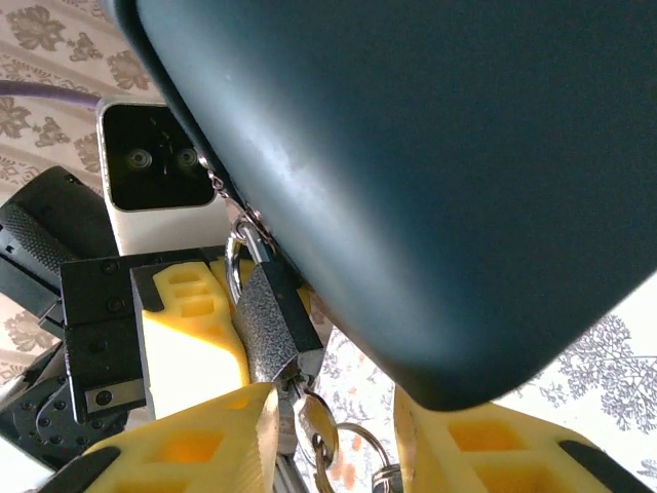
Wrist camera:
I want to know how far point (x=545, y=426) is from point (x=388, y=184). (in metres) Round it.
Close to 0.05 metres.

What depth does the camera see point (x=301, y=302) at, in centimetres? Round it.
About 10 centimetres.

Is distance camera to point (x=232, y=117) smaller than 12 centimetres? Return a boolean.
True

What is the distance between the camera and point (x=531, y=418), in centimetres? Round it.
That's 7 centimetres.

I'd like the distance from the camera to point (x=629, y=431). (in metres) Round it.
About 0.23 metres.

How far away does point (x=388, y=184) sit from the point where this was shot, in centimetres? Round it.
Looks like 4 centimetres.

